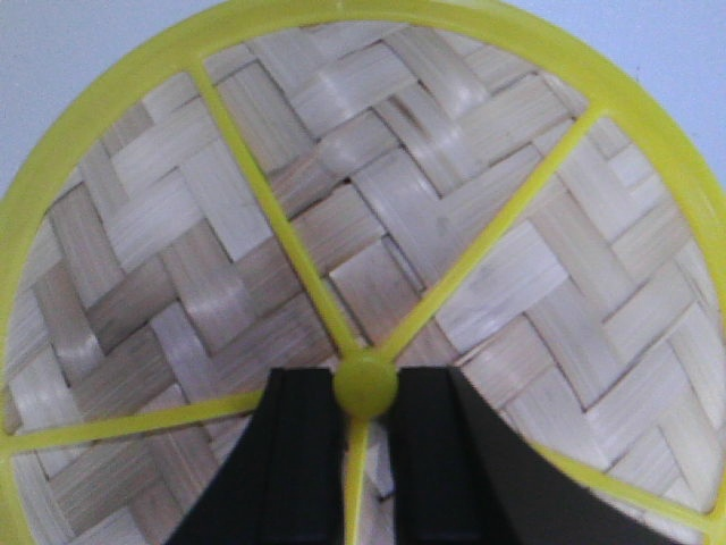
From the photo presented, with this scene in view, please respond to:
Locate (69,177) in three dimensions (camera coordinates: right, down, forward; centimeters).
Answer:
(-7.1, -2.0, 13.8)

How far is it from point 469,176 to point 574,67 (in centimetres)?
4.3

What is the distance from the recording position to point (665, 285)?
134 mm

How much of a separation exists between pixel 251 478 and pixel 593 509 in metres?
0.05

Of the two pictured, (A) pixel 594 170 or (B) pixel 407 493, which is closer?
(B) pixel 407 493

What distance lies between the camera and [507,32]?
5.69 inches

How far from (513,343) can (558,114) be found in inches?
2.35

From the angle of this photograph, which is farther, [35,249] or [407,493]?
[35,249]

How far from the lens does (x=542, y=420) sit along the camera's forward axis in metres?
0.12

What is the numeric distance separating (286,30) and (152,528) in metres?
0.12

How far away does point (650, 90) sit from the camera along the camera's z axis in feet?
0.94

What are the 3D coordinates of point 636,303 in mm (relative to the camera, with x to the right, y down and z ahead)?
(64, 10, 131)

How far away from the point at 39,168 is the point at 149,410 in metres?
0.07

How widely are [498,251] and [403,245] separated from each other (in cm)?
2.2

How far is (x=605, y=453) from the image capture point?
12.0 cm

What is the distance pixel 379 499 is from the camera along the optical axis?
0.364 ft

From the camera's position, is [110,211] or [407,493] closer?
[407,493]

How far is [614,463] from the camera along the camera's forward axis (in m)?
0.12

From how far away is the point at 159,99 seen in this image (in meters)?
0.14

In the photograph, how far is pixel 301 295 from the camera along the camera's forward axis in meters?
0.12

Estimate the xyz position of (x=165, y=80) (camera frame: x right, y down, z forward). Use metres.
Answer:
(-0.049, -0.045, 0.142)
